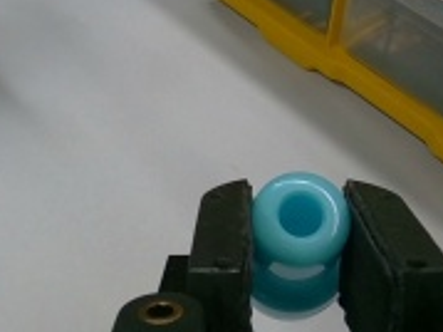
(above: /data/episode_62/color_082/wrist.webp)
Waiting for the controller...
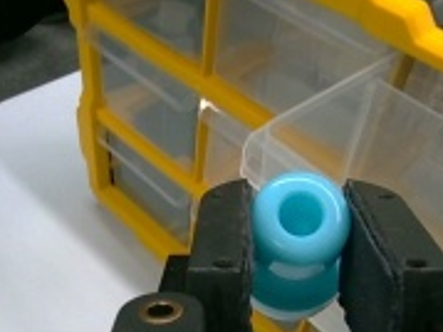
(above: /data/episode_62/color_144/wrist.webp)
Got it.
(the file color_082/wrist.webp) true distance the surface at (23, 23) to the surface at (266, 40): 7.8 inches
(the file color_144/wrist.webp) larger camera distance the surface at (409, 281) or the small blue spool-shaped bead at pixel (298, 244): The small blue spool-shaped bead at pixel (298, 244)
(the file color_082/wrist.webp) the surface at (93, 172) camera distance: 13.6 inches
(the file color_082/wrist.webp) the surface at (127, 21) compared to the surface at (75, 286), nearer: The surface at (75, 286)
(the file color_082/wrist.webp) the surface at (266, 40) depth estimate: 16.9 inches
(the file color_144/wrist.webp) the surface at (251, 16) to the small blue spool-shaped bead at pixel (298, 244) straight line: 9.1 inches
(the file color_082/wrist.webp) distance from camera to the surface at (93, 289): 11.5 inches
